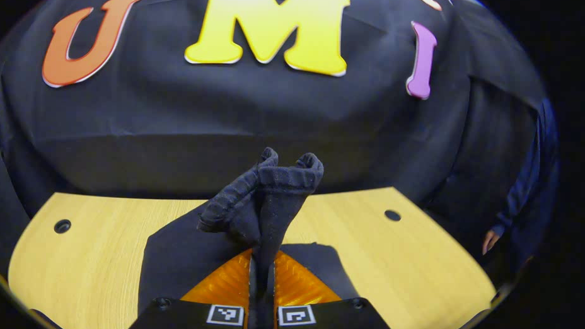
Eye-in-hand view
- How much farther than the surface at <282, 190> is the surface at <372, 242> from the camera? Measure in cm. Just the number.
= 31.8
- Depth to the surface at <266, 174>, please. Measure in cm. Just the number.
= 10.7
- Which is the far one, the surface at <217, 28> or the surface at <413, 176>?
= surface at <413, 176>
